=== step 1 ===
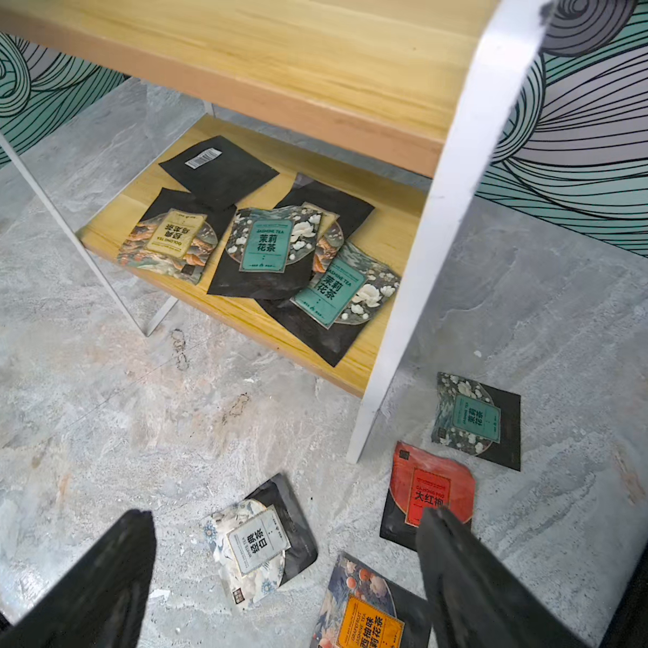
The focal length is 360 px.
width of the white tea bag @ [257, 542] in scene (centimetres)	9.0
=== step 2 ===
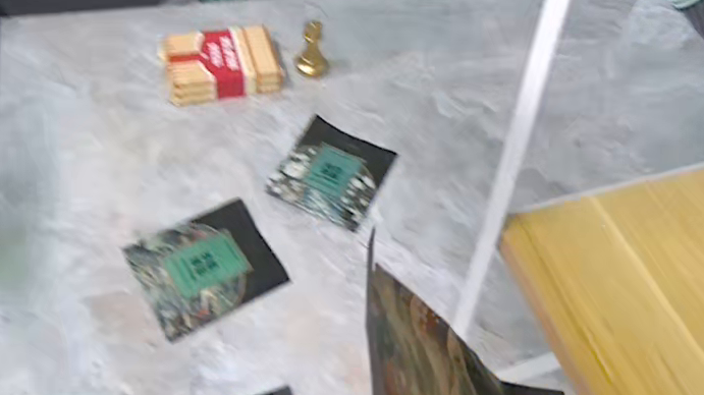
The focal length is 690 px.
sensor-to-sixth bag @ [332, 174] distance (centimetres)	54.0
